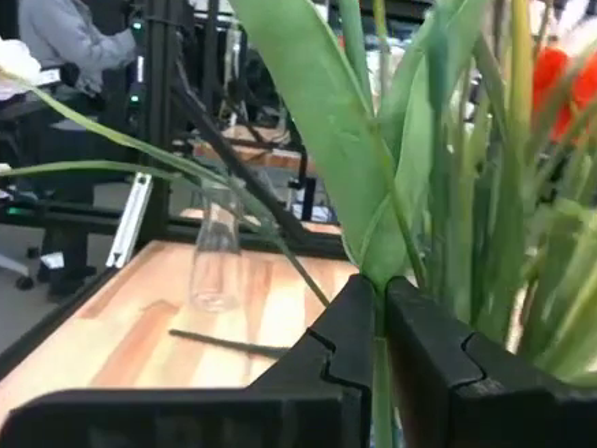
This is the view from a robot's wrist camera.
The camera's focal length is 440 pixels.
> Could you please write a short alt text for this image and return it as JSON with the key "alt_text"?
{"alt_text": "A black gripper holding a green stem with broad leaves above a wooden table, with a clear glass vase behind it."}
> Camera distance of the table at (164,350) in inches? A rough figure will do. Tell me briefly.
Depth: 17 in.
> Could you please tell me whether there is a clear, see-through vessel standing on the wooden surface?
Yes, a clear vessel is standing on the wooden surface.
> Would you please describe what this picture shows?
A black gripper holds a leafy green stem over a light wooden table, with a clear vase, more stems and some red blooms nearby, and a person in grey in the background.
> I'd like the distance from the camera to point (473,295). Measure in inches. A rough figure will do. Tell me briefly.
5 in, roughly.
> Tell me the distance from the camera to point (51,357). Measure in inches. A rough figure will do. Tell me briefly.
16 in, roughly.
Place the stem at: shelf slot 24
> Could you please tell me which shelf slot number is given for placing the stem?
The stem should be placed in shelf slot 24.
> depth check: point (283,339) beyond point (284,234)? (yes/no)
No
